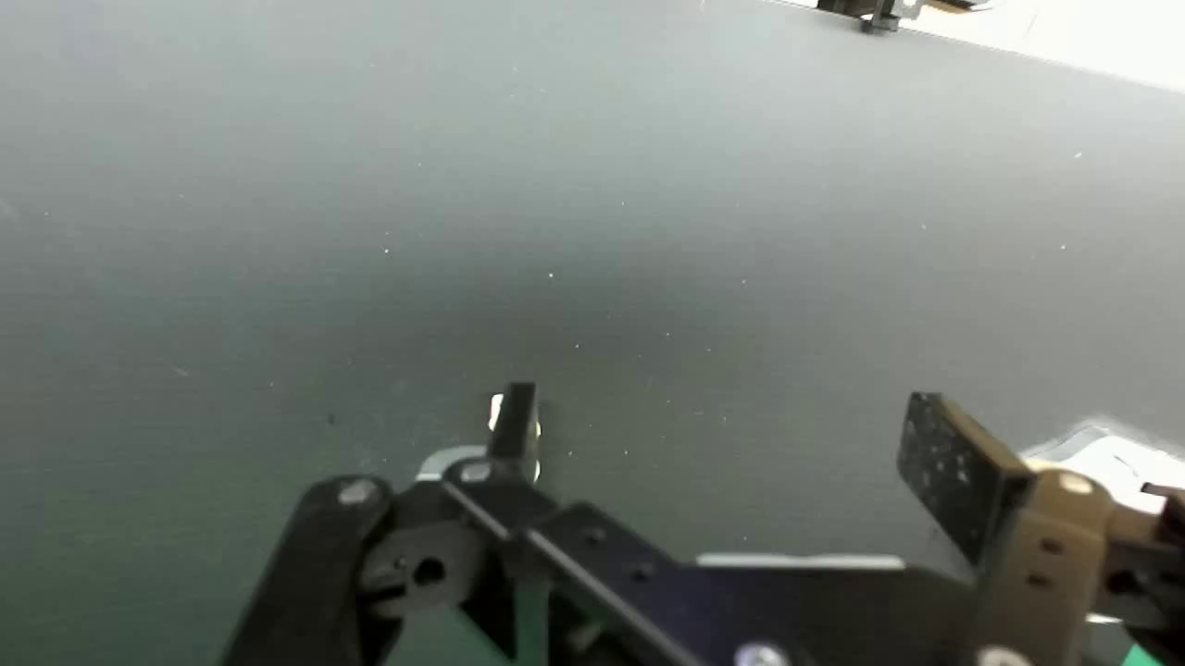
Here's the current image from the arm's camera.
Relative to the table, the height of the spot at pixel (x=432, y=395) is 0.0 cm.
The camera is 49.2 cm above the table.
